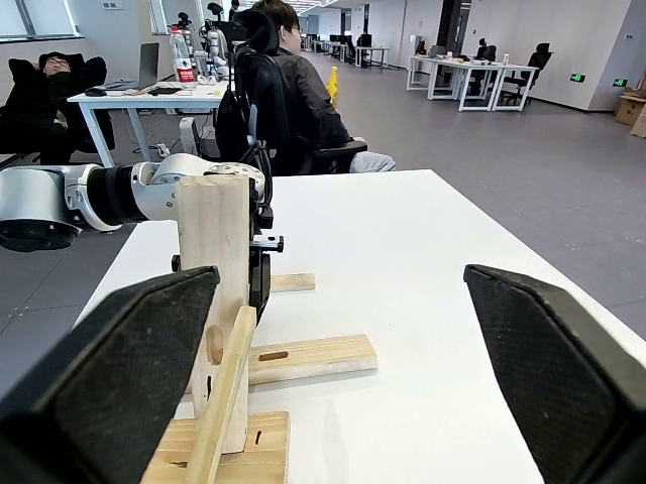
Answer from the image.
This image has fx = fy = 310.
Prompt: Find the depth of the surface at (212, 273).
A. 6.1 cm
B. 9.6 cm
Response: B

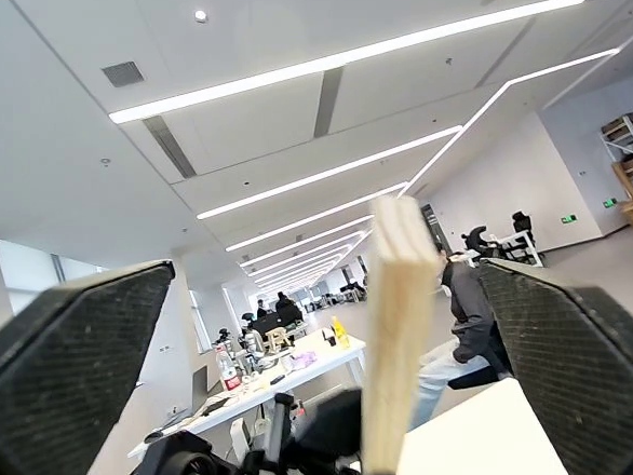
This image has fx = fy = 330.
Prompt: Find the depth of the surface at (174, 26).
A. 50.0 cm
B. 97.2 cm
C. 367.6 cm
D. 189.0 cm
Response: D

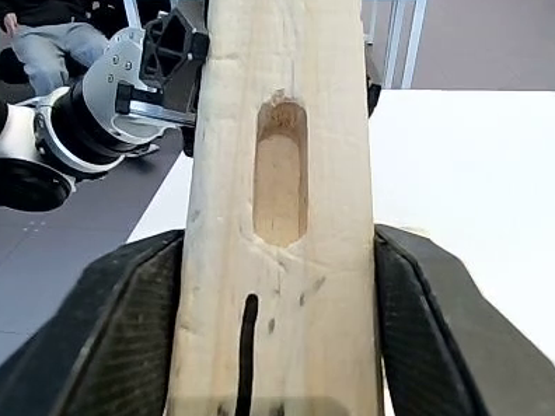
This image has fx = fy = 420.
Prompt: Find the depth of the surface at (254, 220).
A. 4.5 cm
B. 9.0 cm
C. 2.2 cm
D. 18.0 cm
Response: B

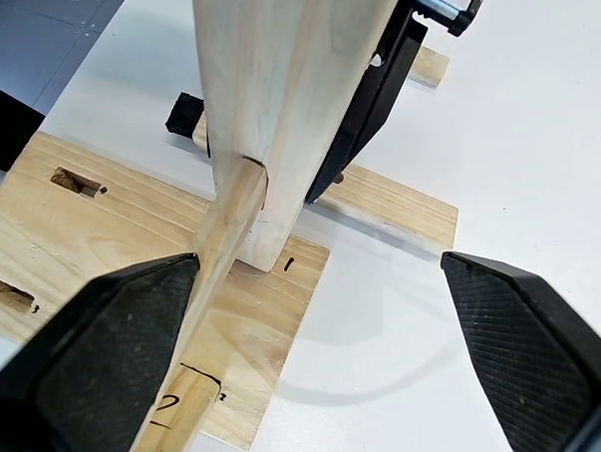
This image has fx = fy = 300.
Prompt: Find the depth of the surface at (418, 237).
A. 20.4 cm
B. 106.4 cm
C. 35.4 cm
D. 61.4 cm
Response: A

